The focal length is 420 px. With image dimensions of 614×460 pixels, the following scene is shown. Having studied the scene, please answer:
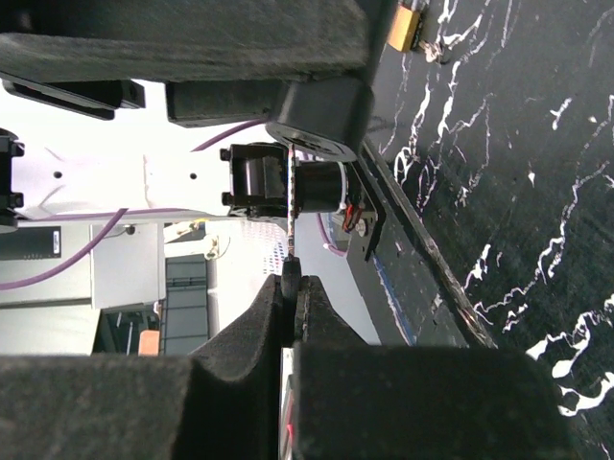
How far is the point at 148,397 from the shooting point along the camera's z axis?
0.032 meters

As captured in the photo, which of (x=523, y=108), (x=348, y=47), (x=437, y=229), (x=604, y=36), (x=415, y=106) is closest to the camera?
(x=348, y=47)

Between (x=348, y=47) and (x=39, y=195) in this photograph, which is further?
(x=39, y=195)

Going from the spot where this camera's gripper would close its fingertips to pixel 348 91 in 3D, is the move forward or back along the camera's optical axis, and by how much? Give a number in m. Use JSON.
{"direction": "back", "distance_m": 0.048}

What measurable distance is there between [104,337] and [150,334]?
0.705m

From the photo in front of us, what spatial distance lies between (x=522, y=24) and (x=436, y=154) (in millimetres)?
106

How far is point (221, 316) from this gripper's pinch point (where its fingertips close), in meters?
2.569

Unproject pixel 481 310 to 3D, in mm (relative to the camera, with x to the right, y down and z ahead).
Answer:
(113, 53, 266)

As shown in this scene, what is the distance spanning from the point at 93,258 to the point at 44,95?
39.72 inches

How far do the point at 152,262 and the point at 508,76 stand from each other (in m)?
1.033

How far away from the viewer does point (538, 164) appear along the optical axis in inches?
8.46

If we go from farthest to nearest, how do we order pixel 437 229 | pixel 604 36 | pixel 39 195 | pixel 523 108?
1. pixel 39 195
2. pixel 437 229
3. pixel 523 108
4. pixel 604 36

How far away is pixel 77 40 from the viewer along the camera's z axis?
8.7 cm

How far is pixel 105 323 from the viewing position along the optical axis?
3.026m

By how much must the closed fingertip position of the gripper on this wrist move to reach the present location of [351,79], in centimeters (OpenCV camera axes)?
(1.5, -5.6, -4.9)

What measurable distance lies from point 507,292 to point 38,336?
3323mm

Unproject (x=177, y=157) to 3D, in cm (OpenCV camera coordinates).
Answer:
(-12.8, -7.2, 41.7)

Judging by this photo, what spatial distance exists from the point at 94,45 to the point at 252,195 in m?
0.342

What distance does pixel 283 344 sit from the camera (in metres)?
0.104

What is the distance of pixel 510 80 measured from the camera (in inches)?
9.17

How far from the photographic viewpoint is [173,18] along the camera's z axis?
9.2cm

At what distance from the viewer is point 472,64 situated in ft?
0.876

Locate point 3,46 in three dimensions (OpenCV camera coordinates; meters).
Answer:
(-0.060, -0.036, 0.083)

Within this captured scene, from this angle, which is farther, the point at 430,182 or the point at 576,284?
the point at 430,182

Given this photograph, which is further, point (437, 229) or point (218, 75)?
point (437, 229)

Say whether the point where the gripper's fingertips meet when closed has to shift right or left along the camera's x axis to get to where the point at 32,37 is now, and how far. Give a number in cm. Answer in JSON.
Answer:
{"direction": "left", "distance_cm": 5.1}

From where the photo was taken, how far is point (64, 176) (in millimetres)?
386
